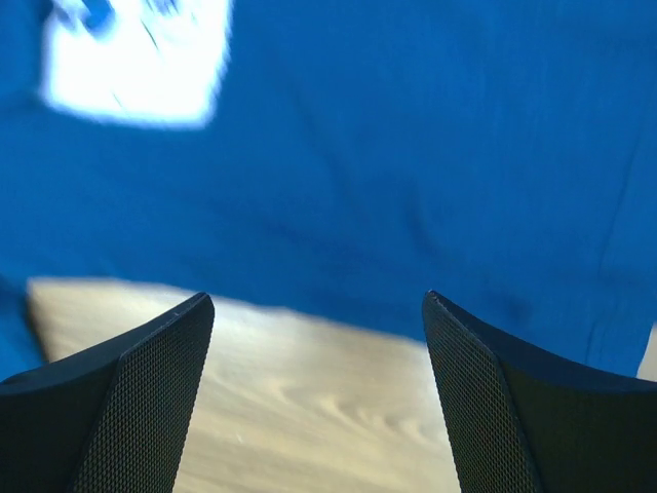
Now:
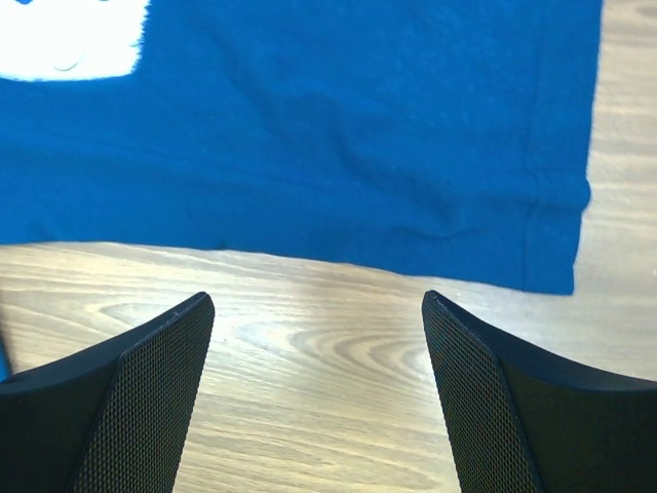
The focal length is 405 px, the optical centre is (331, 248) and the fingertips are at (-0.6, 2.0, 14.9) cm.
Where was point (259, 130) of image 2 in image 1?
[329, 199]
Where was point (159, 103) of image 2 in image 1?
[229, 158]
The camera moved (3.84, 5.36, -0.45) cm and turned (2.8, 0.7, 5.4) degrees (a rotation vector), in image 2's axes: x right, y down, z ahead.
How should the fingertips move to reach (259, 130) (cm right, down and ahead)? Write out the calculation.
In image 1: (329, 199)
Lens distortion: small
With the camera's turn undone = (329, 199) rotated by (-2.8, -0.7, -5.4) degrees = (320, 220)
Shift in y = 220 - 130 = 90 px
Pixels from centre = 220 - 248 = -28 px
Depth = (focal length * move down - pixels from centre * move ahead) / shift = (405 * 5.36 - (-28) * (-0.45)) / 90 = (2170.8 - 12.6) / 90 = 2158.2 / 90 = 24.0 cm
Right of the camera = (x - centre x) * depth / focal length = (259 - 331) * 24.0 / 405 = -4.3 cm
Down from the camera = (y - centre y) * depth / focal length = (130 - 248) * 24.0 / 405 = -7.0 cm
Offset = (right, down, depth) - fingertips = (-4.3, -7.0, 24.0) - (-0.6, 2.0, 14.9) = (-3.7, -9.0, 9.1) cm
Would the fingertips close on that exact spot? no
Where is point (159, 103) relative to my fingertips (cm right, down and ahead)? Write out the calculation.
In image 1: (229, 158)
Lens distortion: small
With the camera's turn undone = (229, 158) rotated by (-2.8, -0.7, -5.4) degrees = (218, 188)
Shift in y = 188 - 103 = 85 px
Pixels from centre = 188 - 248 = -60 px
Depth = (focal length * move down - pixels from centre * move ahead) / shift = (405 * 5.36 - (-60) * (-0.45)) / 85 = (2170.8 - 27) / 85 = 2143.8 / 85 = 25.2 cm
Right of the camera: about -10.8 cm
Down from the camera: about -9.2 cm
Offset = (right, down, depth) - fingertips = (-10.8, -9.2, 25.2) - (-0.6, 2.0, 14.9) = (-10.2, -11.2, 10.3) cm
Would the fingertips close on that exact spot? no
